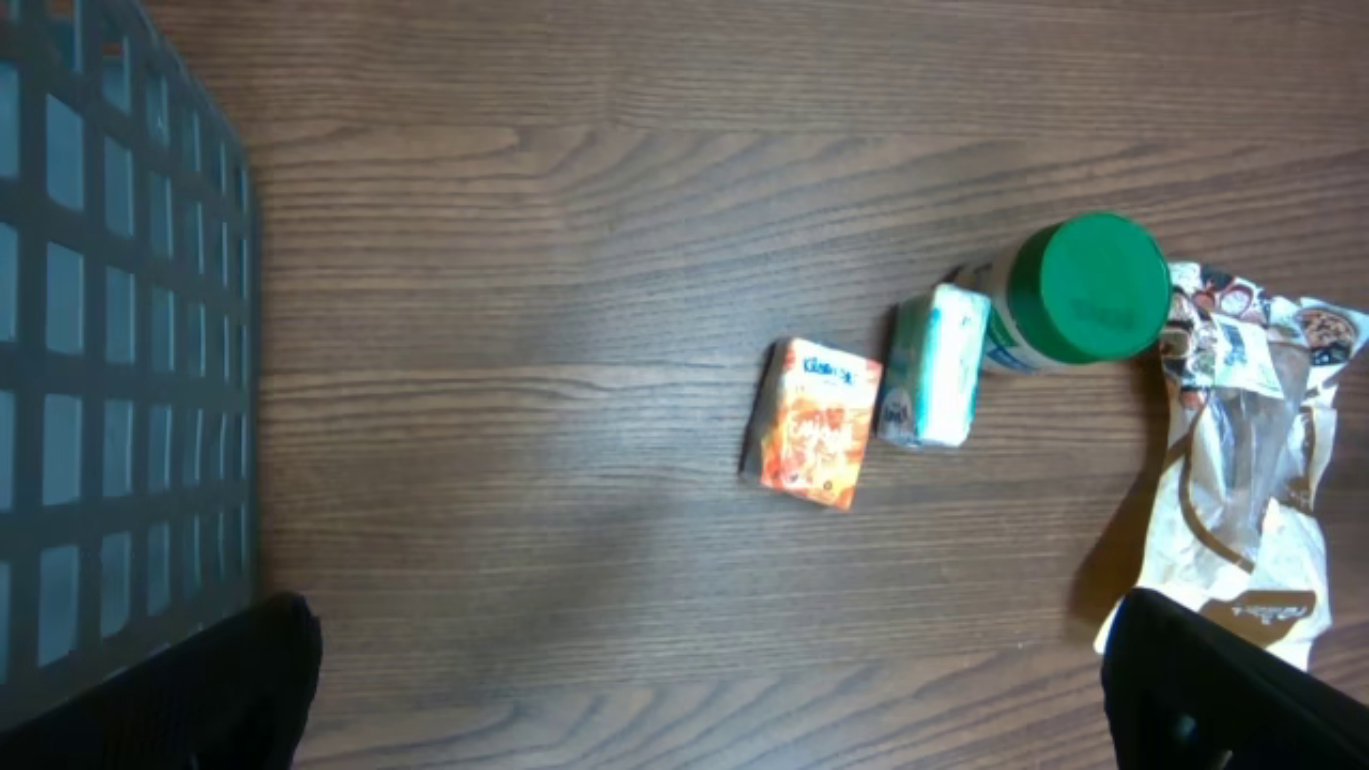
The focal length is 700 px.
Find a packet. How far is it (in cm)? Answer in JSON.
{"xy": [816, 407], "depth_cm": 33.6}
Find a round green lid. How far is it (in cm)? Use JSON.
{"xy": [1091, 270], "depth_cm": 30.2}
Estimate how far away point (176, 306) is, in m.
0.221
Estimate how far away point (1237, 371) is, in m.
0.363
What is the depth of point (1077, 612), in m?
0.380
